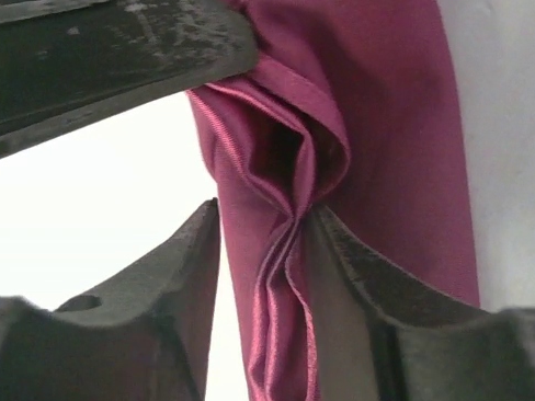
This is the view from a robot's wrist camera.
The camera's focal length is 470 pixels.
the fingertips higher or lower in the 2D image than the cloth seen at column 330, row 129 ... lower
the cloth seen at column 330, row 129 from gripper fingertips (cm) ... 4.1
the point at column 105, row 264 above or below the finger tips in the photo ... below
